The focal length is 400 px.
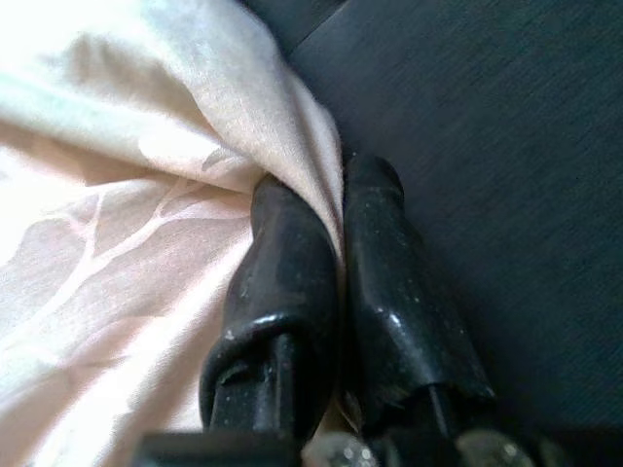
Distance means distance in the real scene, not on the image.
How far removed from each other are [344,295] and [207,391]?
0.092 feet

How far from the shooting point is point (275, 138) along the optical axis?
7.5 centimetres

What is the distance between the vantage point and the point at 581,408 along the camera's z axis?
127mm

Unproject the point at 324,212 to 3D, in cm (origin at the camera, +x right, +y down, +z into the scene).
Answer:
(0.2, -0.2, 6.8)

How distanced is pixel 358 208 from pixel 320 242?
0.034 ft

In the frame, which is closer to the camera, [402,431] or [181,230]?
[402,431]

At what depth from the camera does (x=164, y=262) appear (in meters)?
0.094

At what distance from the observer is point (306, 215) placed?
0.065m

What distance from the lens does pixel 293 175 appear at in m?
0.071

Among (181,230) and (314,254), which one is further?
(181,230)

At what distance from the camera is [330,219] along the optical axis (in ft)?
0.221

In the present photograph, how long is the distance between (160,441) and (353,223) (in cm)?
4.2

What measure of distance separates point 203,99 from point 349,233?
41 millimetres

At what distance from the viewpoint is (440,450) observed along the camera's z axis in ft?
0.174

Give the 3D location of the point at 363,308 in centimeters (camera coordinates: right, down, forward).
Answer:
(0.8, 1.2, 5.7)

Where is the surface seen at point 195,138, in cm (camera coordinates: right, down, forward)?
(-2.5, -1.9, 8.4)

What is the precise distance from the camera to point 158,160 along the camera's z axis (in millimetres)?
87

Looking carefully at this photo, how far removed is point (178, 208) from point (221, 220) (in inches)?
0.46

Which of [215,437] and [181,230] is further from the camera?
[181,230]

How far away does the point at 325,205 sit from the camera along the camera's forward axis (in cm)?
6.9
